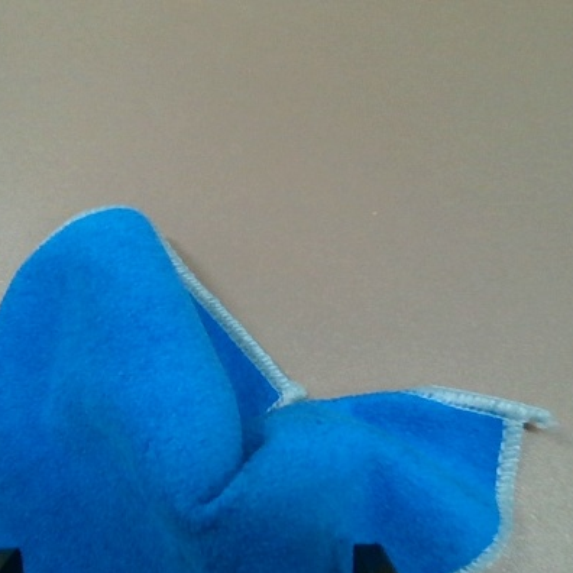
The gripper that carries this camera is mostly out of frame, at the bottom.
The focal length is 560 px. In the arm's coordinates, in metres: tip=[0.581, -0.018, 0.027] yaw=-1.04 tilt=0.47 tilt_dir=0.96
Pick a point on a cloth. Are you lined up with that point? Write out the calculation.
Cloth: at (196, 507)
Where the gripper would land: (190, 553)
Offset right in the picture ~ 0.008 m
Offset up in the picture ~ 0.012 m
Picture right, in the arm's axes = (cos(yaw), sin(yaw)) = (cos(-1.04), sin(-1.04)) = (0.506, -0.862)
Picture up, in the arm's axes = (-sin(yaw), cos(yaw)) = (0.862, 0.506)
Move = offset right * picture right + offset up * picture up = 0.008 * (0.506, -0.862) + 0.012 * (0.862, 0.506) = (0.014, -0.001) m
Goal = tip + move = (0.581, -0.018) + (0.014, -0.001) = (0.595, -0.019) m
Distance to move = sqrt(0.014**2 + (-0.001)**2) = 0.014 m
Lined up (within 0.02 m)? 0.014 < 0.02, so yes
